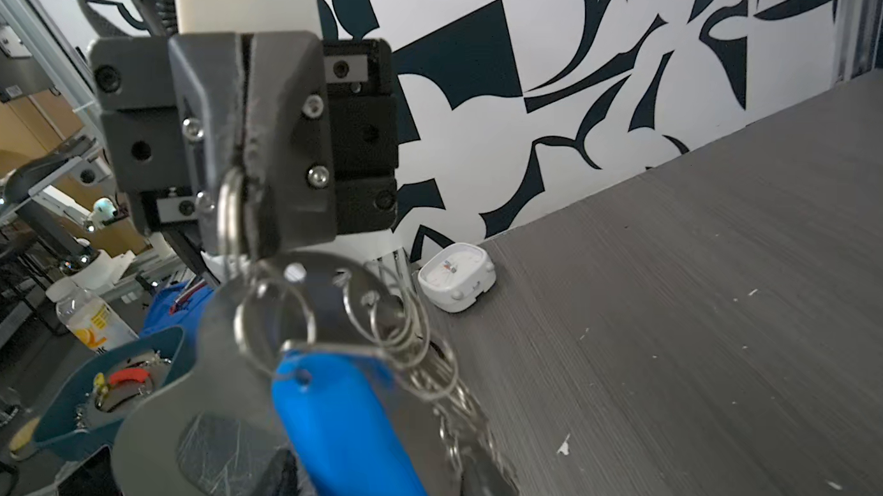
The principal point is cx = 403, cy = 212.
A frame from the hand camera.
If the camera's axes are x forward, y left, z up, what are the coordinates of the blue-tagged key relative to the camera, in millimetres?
(75, 6, -35)
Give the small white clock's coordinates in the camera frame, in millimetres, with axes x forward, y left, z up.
(568, -102, -63)
